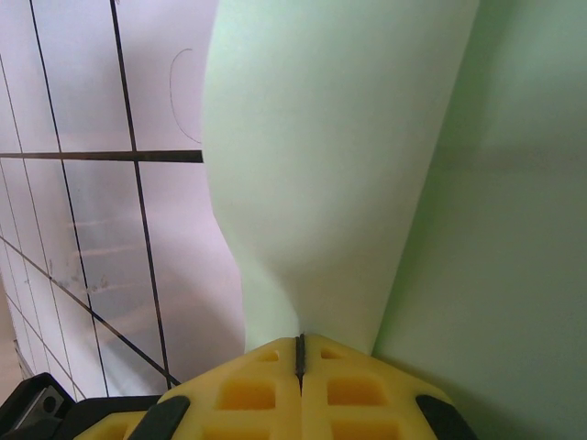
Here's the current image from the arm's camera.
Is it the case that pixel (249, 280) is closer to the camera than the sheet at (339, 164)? no
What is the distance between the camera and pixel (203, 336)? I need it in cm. 14 cm
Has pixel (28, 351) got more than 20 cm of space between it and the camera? yes
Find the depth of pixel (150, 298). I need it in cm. 16 cm
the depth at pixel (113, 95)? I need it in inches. 6 in
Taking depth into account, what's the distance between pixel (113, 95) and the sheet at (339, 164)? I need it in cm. 12 cm
